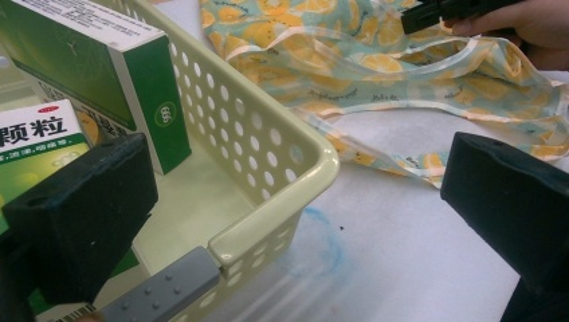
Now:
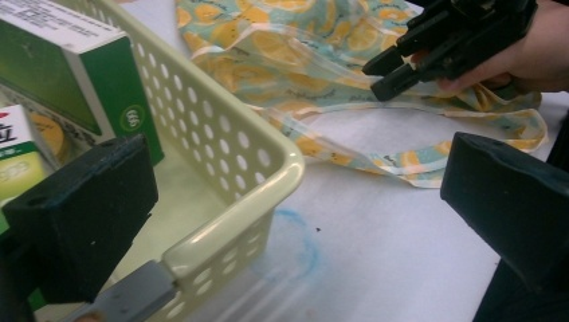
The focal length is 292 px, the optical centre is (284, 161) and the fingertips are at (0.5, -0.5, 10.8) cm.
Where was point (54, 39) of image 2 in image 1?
[99, 38]
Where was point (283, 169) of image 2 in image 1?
[318, 165]
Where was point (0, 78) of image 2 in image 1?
[41, 75]
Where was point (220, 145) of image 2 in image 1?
[250, 142]
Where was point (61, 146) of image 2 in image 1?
[96, 140]
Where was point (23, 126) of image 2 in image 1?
[72, 119]
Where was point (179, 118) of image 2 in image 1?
[208, 116]
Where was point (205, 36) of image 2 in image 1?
[239, 36]
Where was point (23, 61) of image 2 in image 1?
[67, 58]
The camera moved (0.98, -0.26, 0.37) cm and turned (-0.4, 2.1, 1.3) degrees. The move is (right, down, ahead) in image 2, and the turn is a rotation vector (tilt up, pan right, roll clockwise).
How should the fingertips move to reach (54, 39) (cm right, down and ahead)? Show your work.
Same point in image 1: (99, 38)
Lens distortion: small
Corrected for the turn = (99, 38) rotated by (0.4, -2.1, -1.3) degrees = (80, 37)
Shift in x = 80 − 54 = 26 px
Pixels from centre = 80 − 284 = -204 px
Depth = (focal length × move right − pixels from centre × move ahead) / shift = (292 × 0.98 − (-204) × 0.37) / 26 = (286.16 − (-75.48)) / 26 = 361.64 / 26 = 13.9 cm
Right of the camera ≈ -11.1 cm
Down from the camera ≈ -5.9 cm
Offset = (right, down, depth) − fingertips = (-11.1, -5.9, 13.9) − (0.5, -0.5, 10.8) = (-11.6, -5.4, 3.1) cm
Between the fingers? no
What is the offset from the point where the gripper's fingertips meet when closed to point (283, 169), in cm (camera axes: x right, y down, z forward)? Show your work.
Same point in image 1: (318, 165)
Lens distortion: small
Corrected for the turn = (318, 165) rotated by (0.4, -2.1, -1.3) degrees = (307, 162)
Shift in x = 307 − 283 = 24 px
Pixels from centre = 307 − 284 = 23 px
Depth = (focal length × move right − pixels from centre × move ahead) / shift = (292 × 0.98 − 23 × 0.37) / 24 = (286.16 − 8.51) / 24 = 277.65 / 24 = 11.6 cm
Right of the camera = (x − centre x) × depth / focal length = (283 − 284) × 11.6 / 292 = 0.0 cm
Down from the camera = (y − centre y) × depth / focal length = (169 − 161) × 11.6 / 292 = 0.3 cm
Offset = (right, down, depth) − fingertips = (0.0, 0.3, 11.6) − (0.5, -0.5, 10.8) = (-0.5, 0.8, 0.8) cm
Between the fingers? yes
